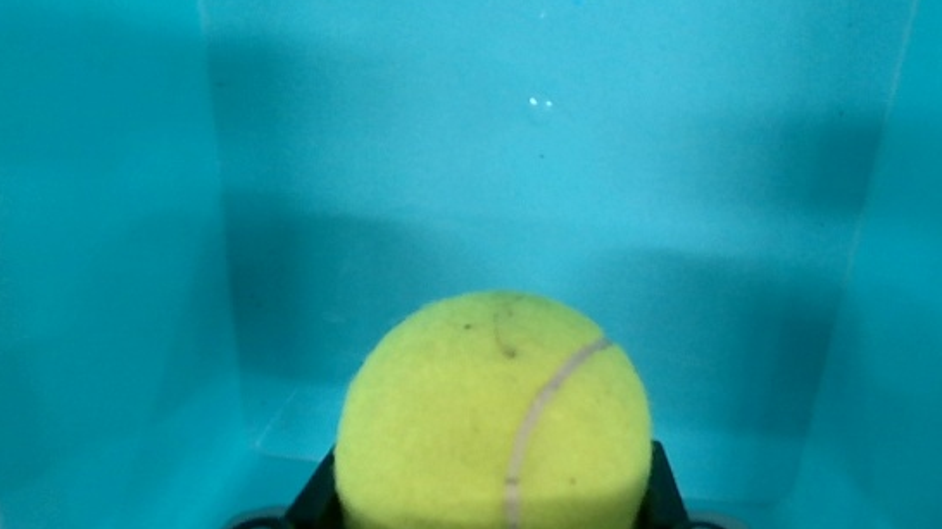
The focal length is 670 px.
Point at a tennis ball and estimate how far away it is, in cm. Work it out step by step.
Pixel: (496, 433)
Endpoints: (340, 418), (640, 499)
Apparent span = √((640 - 340)² + (499 - 418)²) = 311 px
Real span ≈ 6.1 cm
Depth = focal length · real span / apparent span = 670 · 6.1 / 311 = 13.1 cm
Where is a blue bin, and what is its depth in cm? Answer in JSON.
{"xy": [734, 85], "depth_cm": 20.7}
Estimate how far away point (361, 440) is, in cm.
12.6
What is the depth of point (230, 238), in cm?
23.4
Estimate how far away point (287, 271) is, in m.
0.237
